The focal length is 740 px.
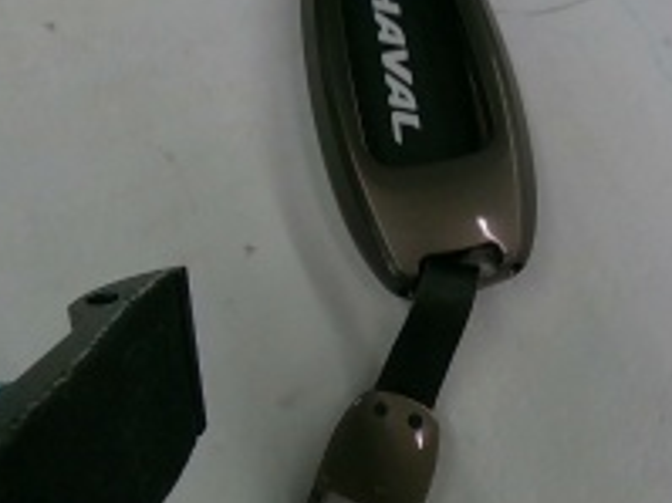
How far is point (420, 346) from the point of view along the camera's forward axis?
0.135 meters

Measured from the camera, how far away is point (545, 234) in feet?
0.499

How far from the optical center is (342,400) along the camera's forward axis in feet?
0.480

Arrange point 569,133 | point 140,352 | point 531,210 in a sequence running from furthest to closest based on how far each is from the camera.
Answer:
point 569,133 → point 531,210 → point 140,352

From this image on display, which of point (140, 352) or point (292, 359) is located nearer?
point (140, 352)

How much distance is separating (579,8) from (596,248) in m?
0.058

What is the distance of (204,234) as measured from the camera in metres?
0.158

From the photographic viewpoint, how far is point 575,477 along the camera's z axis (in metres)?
0.138

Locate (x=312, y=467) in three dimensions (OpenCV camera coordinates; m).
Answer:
(-0.004, 0.042, 0.143)

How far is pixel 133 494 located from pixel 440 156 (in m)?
0.084

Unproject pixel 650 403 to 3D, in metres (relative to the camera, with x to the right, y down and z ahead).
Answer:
(0.064, 0.031, 0.141)

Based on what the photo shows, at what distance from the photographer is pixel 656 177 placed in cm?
15.4

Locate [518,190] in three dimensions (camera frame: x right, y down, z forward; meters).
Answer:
(0.035, -0.012, 0.137)

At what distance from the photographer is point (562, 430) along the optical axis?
141 mm

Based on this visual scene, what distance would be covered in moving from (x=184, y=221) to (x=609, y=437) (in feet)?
0.320

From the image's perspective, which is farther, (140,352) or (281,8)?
(281,8)

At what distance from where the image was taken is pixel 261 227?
0.516ft

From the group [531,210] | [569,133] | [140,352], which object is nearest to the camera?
[140,352]

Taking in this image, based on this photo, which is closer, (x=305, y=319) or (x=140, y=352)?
(x=140, y=352)

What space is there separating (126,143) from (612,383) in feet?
0.373

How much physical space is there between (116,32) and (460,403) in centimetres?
11.1

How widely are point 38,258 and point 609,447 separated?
0.121m

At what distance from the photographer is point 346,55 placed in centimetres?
14.7
